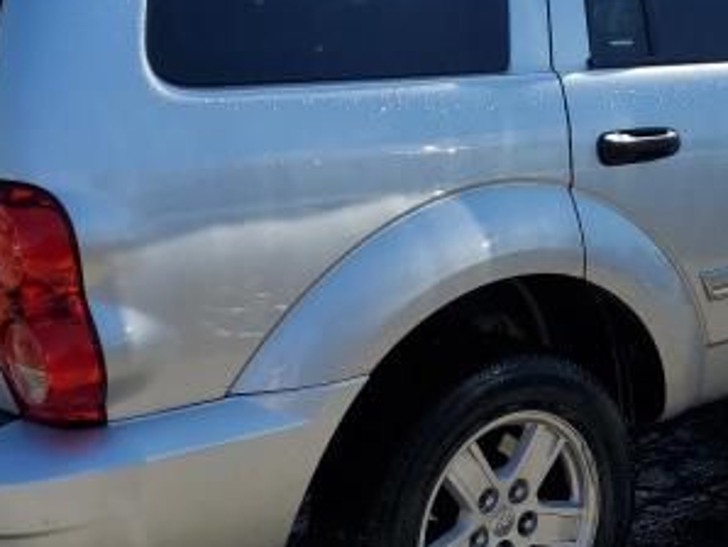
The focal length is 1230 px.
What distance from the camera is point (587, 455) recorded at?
2.91 m

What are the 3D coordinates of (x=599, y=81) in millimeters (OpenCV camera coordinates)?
(553, -451, 2842)

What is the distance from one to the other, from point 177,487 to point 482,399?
685 millimetres

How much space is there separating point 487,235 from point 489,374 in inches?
12.4

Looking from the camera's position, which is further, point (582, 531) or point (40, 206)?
point (582, 531)

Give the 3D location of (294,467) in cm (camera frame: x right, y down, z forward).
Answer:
(-14, 39, 250)

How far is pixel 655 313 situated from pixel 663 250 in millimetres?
158

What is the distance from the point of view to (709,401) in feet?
10.9

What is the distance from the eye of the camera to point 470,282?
2.61 m

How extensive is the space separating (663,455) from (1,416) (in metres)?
2.49

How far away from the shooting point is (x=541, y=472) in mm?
2887

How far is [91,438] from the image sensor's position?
2.33 meters

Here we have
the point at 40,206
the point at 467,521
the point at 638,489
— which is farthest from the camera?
the point at 638,489

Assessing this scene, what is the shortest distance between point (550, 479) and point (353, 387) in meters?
0.74

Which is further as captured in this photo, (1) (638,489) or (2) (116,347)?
(1) (638,489)

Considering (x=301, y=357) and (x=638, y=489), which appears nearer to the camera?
(x=301, y=357)

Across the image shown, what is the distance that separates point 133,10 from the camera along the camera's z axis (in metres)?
2.36

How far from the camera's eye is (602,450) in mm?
2910

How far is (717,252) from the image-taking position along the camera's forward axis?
10.0ft

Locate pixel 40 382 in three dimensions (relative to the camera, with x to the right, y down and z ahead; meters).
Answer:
(-0.59, 0.20, 2.34)

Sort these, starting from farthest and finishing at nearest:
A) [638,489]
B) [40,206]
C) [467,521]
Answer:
[638,489] > [467,521] > [40,206]

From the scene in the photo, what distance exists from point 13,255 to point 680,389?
172 centimetres

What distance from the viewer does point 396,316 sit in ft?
8.23
